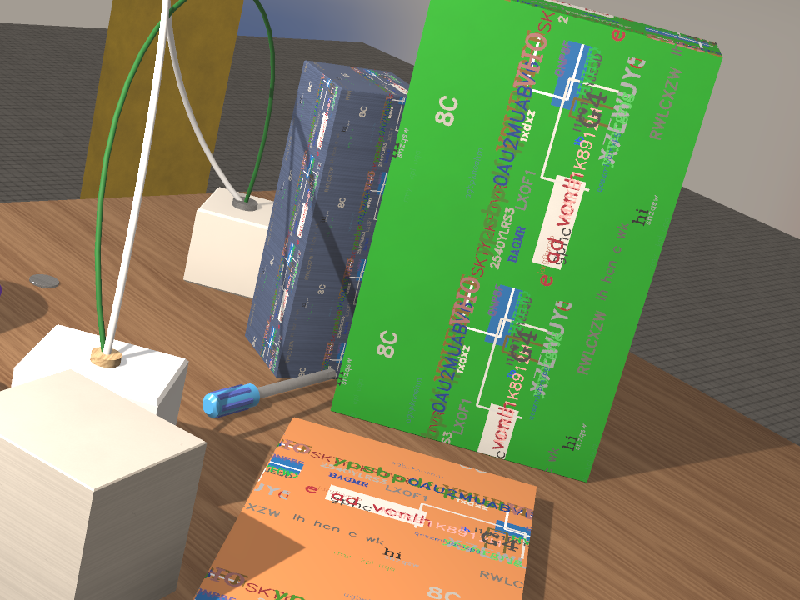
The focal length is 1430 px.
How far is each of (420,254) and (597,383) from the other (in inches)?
5.90

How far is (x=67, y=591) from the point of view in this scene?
68.1cm

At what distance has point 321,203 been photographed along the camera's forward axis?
3.257ft

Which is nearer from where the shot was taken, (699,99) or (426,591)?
(426,591)

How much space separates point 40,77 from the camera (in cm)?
518.1

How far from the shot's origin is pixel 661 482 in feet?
3.37

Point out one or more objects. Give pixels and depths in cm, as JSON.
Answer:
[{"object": "screwdriver", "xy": [252, 394], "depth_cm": 97.2}]

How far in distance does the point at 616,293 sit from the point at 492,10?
204 millimetres

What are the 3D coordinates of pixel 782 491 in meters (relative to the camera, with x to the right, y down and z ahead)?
(0.285, 0.142, 1.065)

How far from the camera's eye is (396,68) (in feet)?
22.43

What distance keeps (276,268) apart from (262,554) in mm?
308

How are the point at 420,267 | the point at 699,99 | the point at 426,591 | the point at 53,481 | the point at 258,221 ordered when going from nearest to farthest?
1. the point at 53,481
2. the point at 426,591
3. the point at 699,99
4. the point at 420,267
5. the point at 258,221

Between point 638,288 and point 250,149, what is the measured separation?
13.468 ft

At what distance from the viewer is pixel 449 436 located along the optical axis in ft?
3.29

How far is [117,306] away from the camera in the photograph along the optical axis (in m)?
0.81

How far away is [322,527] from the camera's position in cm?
82.6

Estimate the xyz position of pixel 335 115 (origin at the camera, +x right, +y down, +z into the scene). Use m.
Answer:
(-0.044, -0.125, 0.969)

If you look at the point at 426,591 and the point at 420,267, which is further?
the point at 420,267
